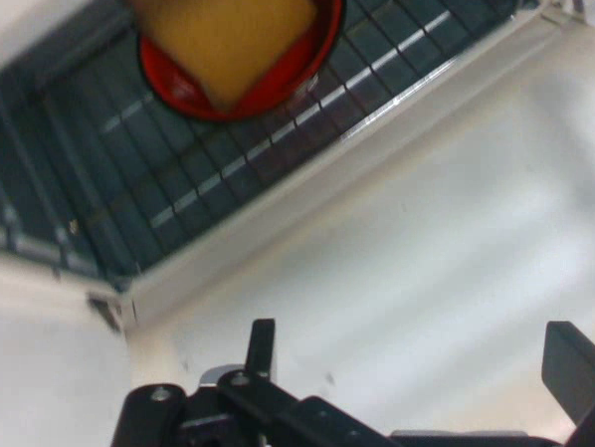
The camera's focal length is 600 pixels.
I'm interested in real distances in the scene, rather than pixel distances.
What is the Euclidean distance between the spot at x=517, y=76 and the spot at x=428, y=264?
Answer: 16.5cm
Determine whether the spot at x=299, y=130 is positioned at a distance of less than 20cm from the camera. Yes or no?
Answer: no
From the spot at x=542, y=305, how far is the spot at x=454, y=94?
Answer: 17.9cm
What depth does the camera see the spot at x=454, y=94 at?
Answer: 48.5cm
